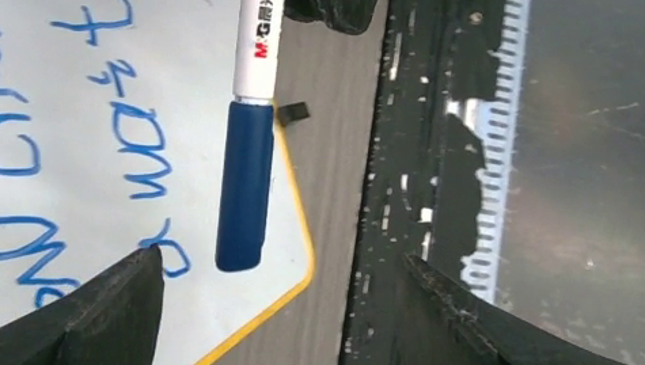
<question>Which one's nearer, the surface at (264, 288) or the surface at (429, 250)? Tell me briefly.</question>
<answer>I'd say the surface at (264, 288).</answer>
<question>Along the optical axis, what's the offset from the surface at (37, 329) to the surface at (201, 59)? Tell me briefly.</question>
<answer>The gap is 0.283 m.</answer>
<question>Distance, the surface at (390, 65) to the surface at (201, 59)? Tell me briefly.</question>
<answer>Approximately 0.184 m.</answer>
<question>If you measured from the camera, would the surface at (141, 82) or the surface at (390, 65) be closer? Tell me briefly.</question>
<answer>The closer one is the surface at (141, 82).</answer>
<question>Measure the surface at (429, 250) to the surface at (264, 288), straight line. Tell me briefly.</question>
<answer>Best guess: 0.171 m.</answer>
